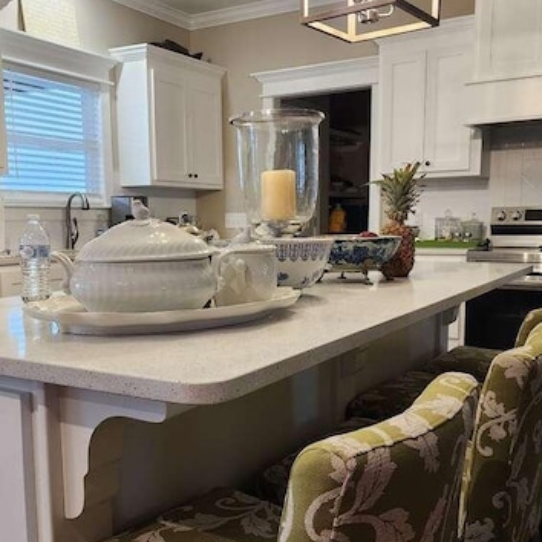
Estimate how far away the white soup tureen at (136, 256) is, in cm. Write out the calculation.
Endpoints: (53, 256), (217, 257)
Real size: about 26.4 cm
Apparent size = sqrt((217 - 53)^2 + (257 - 256)^2) = 164 px
Focal length: about 650 px
Distance from the camera = focal length * real size / apparent size = 650 * 26.4 / 164 = 104.6 cm
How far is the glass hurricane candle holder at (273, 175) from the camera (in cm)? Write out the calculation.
Endpoints: (277, 107), (277, 234)
Real size: about 35.0 cm
Apparent size = 234 - 107 = 127 px
Distance from the camera = focal length * real size / apparent size = 650 * 35.0 / 127 = 179.1 cm
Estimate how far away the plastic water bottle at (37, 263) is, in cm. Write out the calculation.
Endpoints: (34, 214), (34, 301)
Real size: about 20.1 cm
Apparent size = 301 - 214 = 87 px
Distance from the camera = focal length * real size / apparent size = 650 * 20.1 / 87 = 150.2 cm
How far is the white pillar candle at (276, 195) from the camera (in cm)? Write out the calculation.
Endpoints: (278, 169), (278, 222)
Real size: about 13.8 cm
Apparent size = 222 - 169 = 53 px
Distance from the camera = focal length * real size / apparent size = 650 * 13.8 / 53 = 169.2 cm
